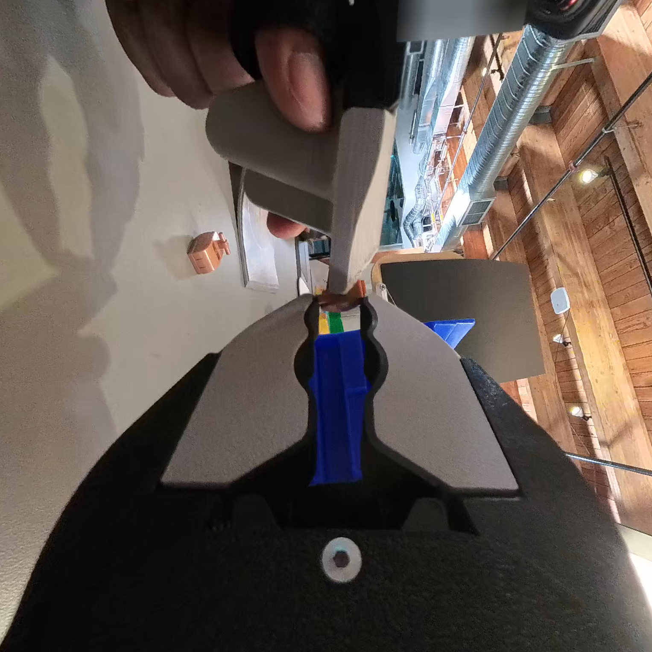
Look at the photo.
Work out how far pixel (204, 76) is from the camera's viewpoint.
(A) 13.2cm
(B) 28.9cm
A
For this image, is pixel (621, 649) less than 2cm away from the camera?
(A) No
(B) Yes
A
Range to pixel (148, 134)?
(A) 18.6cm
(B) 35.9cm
A
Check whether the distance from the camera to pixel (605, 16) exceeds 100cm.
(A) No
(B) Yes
B
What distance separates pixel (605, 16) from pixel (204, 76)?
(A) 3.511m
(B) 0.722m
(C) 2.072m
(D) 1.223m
A
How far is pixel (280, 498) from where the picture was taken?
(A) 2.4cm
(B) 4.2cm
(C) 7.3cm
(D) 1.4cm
C
